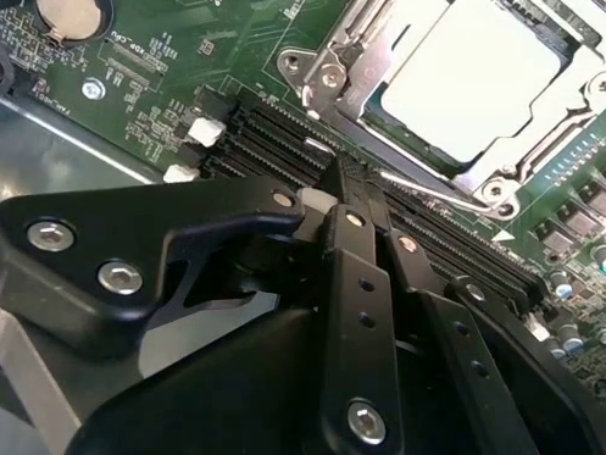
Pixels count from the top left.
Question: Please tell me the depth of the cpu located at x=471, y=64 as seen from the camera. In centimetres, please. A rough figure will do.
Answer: Maybe 14 cm.

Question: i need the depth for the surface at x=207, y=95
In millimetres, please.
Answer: That's 146 mm.

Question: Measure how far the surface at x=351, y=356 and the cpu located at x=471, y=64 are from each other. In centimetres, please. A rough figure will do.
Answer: It comes to 10 cm.

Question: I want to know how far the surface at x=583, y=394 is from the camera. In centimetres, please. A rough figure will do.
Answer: The depth is 9 cm.

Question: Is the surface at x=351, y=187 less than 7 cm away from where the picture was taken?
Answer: No

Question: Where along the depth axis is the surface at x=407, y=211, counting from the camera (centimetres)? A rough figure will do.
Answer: That's 18 cm.

